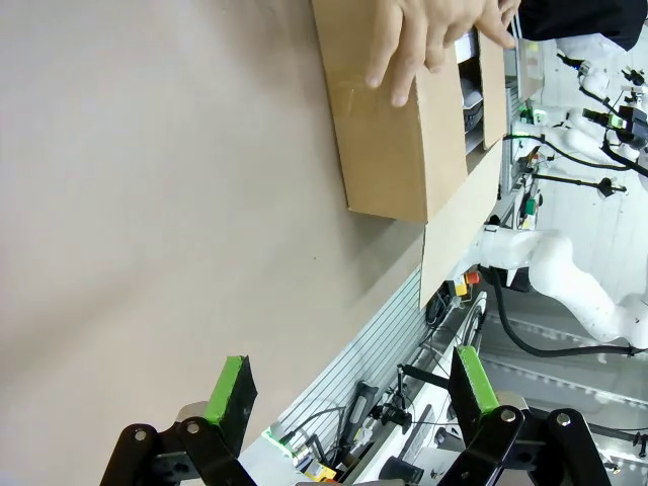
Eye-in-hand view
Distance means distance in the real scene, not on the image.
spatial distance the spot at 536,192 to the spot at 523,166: 463 millimeters
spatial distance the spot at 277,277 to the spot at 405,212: 143 millimeters
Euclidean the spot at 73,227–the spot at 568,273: 933 millimeters
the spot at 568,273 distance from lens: 749 millimeters
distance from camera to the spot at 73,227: 197 millimeters
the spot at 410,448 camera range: 994 millimeters
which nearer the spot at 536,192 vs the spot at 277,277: the spot at 277,277
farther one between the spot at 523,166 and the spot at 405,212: the spot at 523,166
